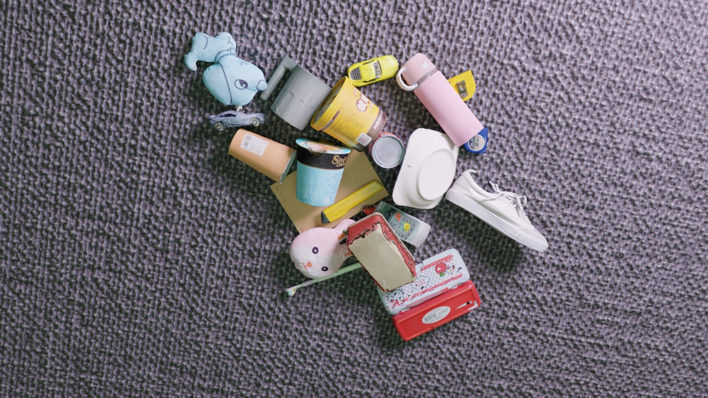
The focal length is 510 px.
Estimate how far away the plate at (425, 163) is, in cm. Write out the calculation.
Opposite edges: (439, 132), (416, 208)
Real size ~ 16.2 cm
Size in the image = sqrt((439 - 416)**2 + (208 - 132)**2) = 79 px
Distance = focal length * real size / size in the image = 510 * 16.2 / 79 = 104.6 cm
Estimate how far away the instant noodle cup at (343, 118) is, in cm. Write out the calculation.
Opposite edges: (326, 99), (378, 134)
Real size ~ 12.6 cm
Size in the image = sqrt((378 - 326)**2 + (134 - 99)**2) = 63 px
Distance = focal length * real size / size in the image = 510 * 12.6 / 63 = 102.0 cm
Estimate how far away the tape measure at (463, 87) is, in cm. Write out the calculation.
Opposite edges: (459, 74), (470, 99)
Real size ~ 5.6 cm
Size in the image = sqrt((470 - 459)**2 + (99 - 74)**2) = 27 px
Distance = focal length * real size / size in the image = 510 * 5.6 / 27 = 105.8 cm
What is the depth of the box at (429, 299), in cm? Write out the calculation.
Opposite edges: (387, 312), (468, 271)
Real size ~ 20.1 cm
Size in the image = sqrt((468 - 387)**2 + (312 - 271)**2) = 91 px
Distance = focal length * real size / size in the image = 510 * 20.1 / 91 = 112.6 cm
